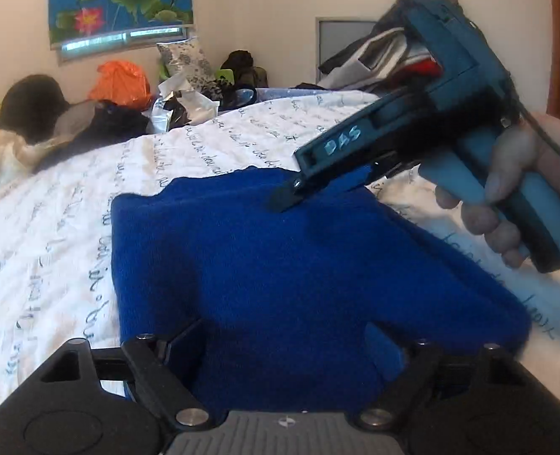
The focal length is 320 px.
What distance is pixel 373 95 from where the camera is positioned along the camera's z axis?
0.76 meters

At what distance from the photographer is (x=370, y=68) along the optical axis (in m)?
1.39

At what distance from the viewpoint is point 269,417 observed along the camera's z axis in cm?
5.8

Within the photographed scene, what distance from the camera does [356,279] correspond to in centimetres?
16.6

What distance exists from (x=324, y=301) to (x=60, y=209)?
0.35 m

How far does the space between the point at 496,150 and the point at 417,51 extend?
5.311ft

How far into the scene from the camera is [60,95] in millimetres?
719

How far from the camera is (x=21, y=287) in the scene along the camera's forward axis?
197mm

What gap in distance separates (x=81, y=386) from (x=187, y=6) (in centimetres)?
276.7

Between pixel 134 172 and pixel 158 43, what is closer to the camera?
pixel 134 172

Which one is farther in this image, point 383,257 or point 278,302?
point 383,257

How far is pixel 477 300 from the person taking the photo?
14.9 centimetres

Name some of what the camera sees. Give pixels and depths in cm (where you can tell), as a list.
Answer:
- folded blue knit garment (273, 265)
- script-printed white quilt (58, 231): 27.4 cm

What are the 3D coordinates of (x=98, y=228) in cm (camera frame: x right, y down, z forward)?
(-17.9, -0.3, 27.1)

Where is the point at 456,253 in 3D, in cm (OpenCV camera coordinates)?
(12.3, 1.6, 19.3)

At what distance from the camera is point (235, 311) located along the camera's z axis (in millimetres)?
152

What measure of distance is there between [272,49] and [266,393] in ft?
9.15

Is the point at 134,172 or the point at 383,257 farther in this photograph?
the point at 134,172
